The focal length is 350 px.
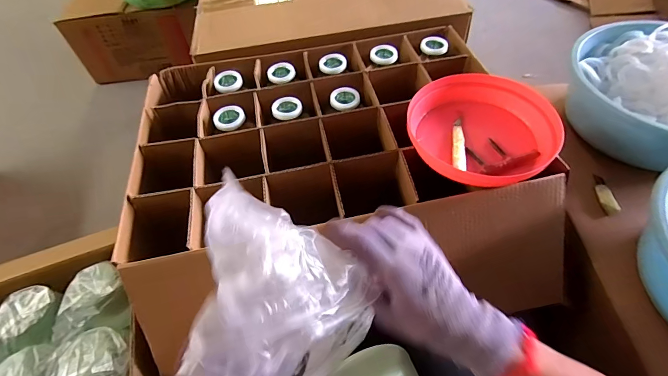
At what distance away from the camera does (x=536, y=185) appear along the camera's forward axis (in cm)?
52.8

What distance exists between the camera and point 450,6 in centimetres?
83.7

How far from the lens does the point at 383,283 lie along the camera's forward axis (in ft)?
0.925

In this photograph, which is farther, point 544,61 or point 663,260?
point 544,61

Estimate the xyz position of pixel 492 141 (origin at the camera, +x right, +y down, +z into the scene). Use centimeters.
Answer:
(26.2, -7.7, 57.7)

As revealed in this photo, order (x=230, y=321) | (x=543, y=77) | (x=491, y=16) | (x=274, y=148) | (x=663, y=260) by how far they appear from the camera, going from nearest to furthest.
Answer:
(x=230, y=321) < (x=663, y=260) < (x=274, y=148) < (x=543, y=77) < (x=491, y=16)

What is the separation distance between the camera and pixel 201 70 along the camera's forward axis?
2.533ft

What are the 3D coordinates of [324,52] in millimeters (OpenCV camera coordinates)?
(-21, -304, 785)

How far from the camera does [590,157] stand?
0.713 metres

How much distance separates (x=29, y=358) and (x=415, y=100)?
2.433 feet

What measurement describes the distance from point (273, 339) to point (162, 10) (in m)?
1.414

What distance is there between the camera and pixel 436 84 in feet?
2.002

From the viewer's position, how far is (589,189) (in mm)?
680

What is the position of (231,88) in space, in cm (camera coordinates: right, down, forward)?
(-21.5, -21.0, 73.5)

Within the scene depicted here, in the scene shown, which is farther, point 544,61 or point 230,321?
point 544,61

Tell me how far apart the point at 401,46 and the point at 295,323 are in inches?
28.59

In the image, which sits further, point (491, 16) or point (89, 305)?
point (491, 16)

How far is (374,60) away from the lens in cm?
76.5

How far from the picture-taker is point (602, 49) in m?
0.785

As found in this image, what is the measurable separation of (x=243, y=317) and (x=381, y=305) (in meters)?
0.112

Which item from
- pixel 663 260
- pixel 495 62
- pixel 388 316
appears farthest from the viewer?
pixel 495 62

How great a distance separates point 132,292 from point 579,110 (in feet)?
2.961

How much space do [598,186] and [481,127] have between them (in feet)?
0.970
